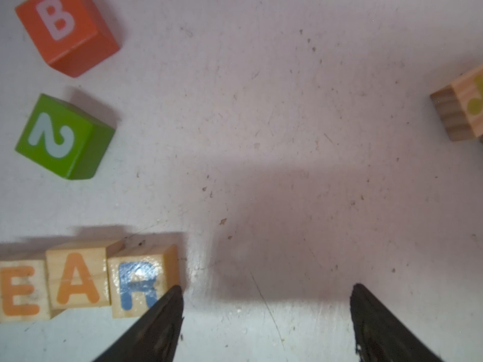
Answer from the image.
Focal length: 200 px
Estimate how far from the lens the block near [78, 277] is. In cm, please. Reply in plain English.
Judging by eye, the block near [78, 277] is 10.4 cm from the camera.

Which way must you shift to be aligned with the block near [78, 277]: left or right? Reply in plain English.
To bring the tool in line with the block near [78, 277], nudge it left.

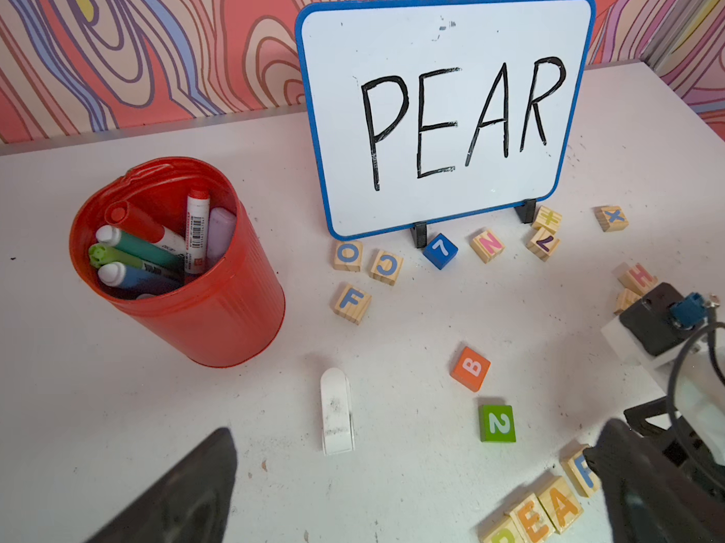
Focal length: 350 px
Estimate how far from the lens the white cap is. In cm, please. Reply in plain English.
Judging by eye, the white cap is 29.1 cm from the camera.

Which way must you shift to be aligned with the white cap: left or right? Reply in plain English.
To bring the tool in line with the white cap, nudge it left.

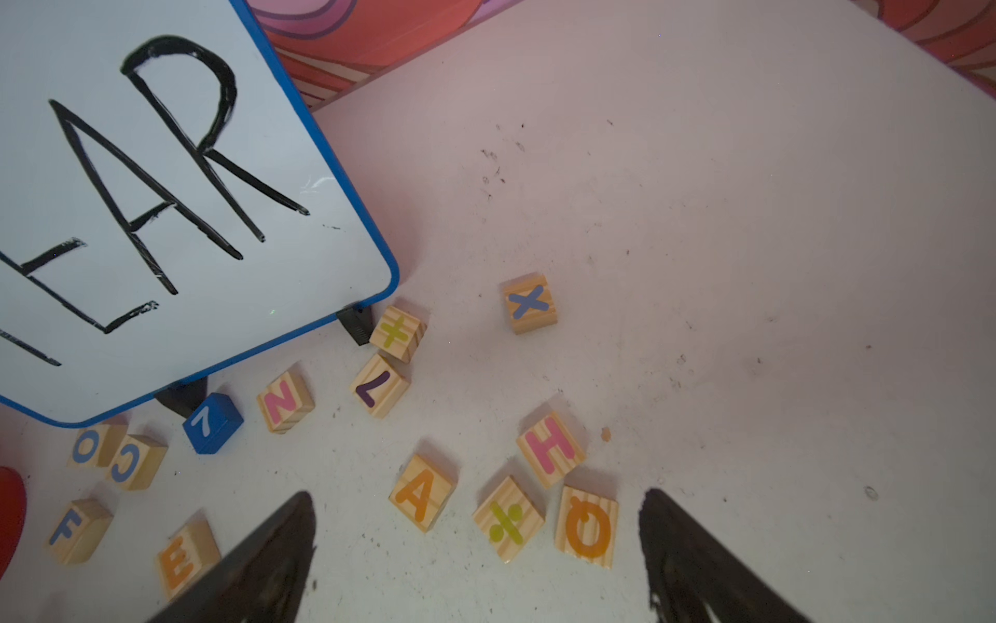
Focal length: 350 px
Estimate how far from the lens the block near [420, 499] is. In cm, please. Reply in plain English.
Judging by eye, the block near [420, 499] is 21.4 cm from the camera.

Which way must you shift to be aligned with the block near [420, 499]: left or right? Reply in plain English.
To bring the tool in line with the block near [420, 499], nudge it left.

